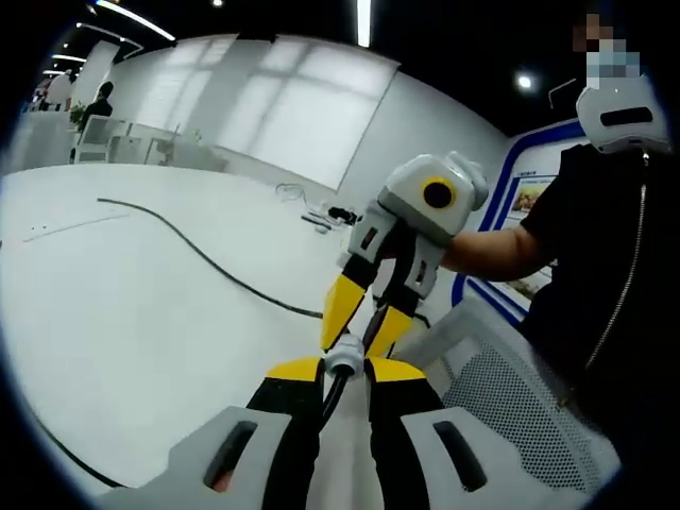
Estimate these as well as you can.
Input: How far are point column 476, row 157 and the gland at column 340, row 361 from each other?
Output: Just about 265.8 centimetres.
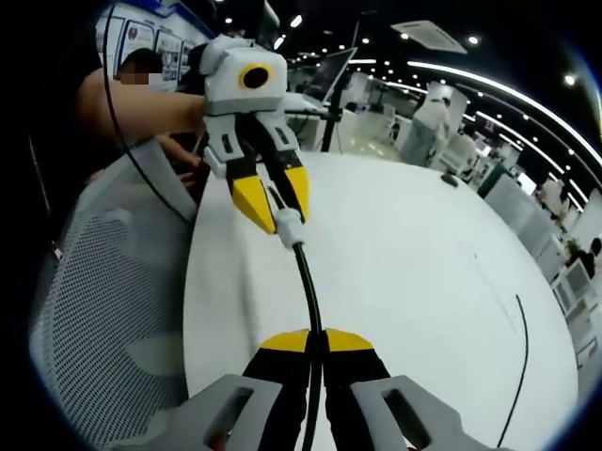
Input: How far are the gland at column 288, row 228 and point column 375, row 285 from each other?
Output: Just about 18.8 centimetres.
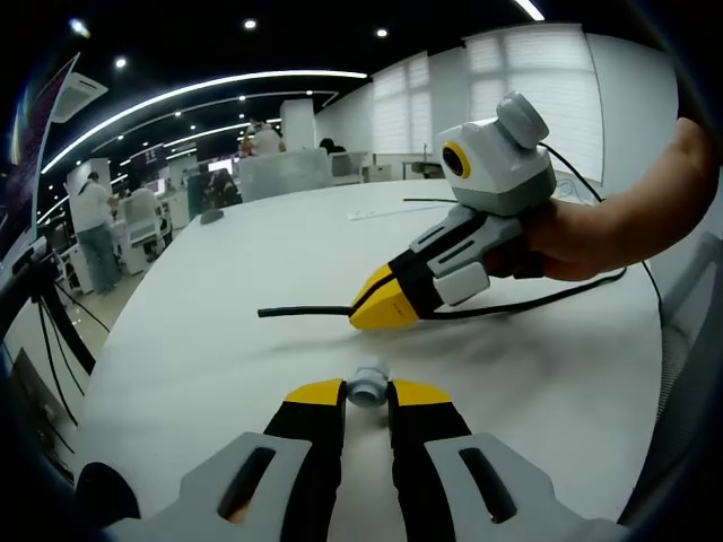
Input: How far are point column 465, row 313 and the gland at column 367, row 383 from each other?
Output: Just about 12.5 centimetres.
